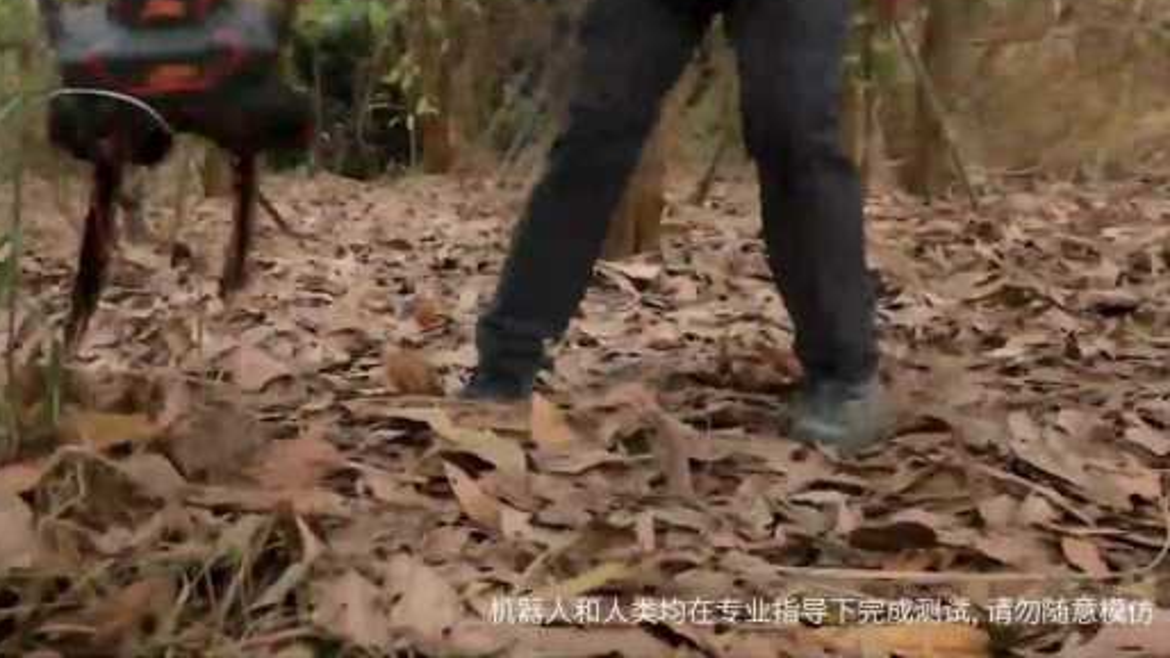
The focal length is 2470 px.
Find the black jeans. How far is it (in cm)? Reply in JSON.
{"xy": [775, 124], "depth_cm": 425.3}
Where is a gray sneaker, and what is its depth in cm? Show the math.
Position in the image: (843, 415)
Opposite edges: (791, 415), (893, 415)
Span in the image = 893 - 791 = 102 px
Physical span ≈ 17.7 cm
Depth = focal length * physical span / span in the image = 2470 * 17.7 / 102 = 428.6 cm
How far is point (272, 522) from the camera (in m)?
3.517
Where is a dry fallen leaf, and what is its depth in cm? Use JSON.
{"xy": [5, 527], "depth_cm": 340.3}
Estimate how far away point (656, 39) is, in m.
4.376
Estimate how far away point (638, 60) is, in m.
4.372
